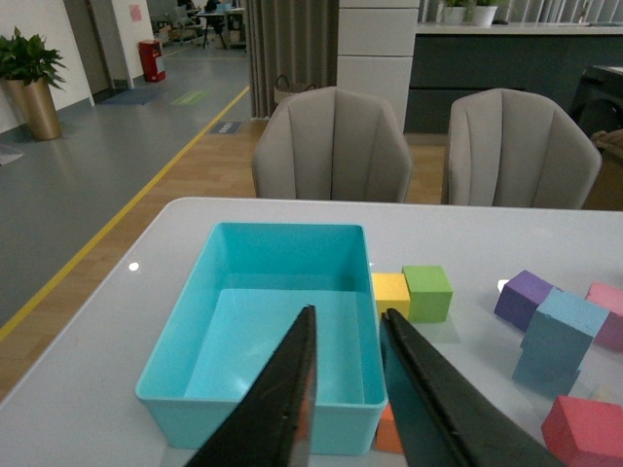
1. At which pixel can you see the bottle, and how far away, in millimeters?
There isn't a bottle in this view.
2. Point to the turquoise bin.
196,336
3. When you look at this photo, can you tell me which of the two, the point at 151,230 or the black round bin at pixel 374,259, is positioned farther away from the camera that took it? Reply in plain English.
I don't see the black round bin anywhere in the frame.
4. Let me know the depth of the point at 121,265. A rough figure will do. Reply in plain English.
The range from the camera to the point at 121,265 is 711 millimeters.
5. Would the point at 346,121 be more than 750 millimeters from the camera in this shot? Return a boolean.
True
